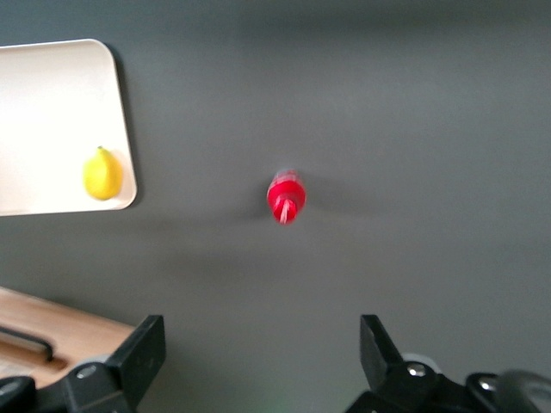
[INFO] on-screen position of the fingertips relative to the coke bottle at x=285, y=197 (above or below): Below
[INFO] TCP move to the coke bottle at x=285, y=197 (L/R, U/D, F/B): Right 1 in, up 1 in, forward 11 in
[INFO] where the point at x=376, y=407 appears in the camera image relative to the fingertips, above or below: Below
